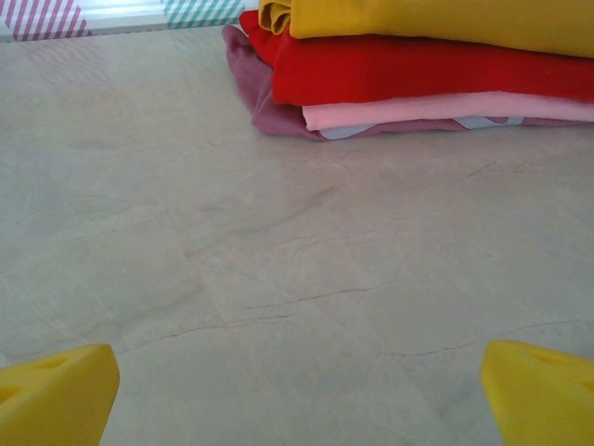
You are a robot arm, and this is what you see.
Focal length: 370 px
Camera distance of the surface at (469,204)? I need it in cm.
The camera is 20.5 centimetres from the surface at (469,204).
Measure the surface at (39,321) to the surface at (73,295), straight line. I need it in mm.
Estimated: 18 millimetres.
